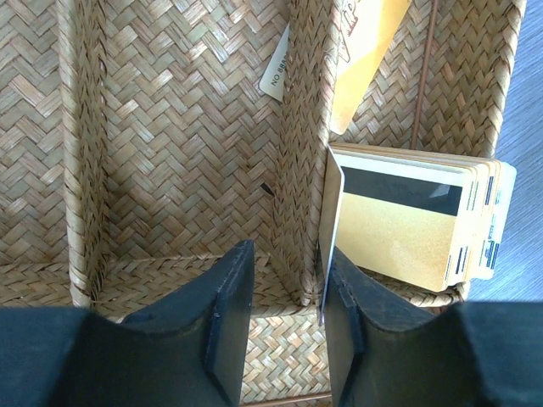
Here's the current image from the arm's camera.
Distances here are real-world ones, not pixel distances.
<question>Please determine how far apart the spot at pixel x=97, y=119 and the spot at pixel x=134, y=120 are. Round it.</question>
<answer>approx. 1 in</answer>
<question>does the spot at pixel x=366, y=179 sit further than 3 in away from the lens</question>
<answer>yes</answer>
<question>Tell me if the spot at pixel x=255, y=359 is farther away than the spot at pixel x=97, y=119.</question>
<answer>yes</answer>
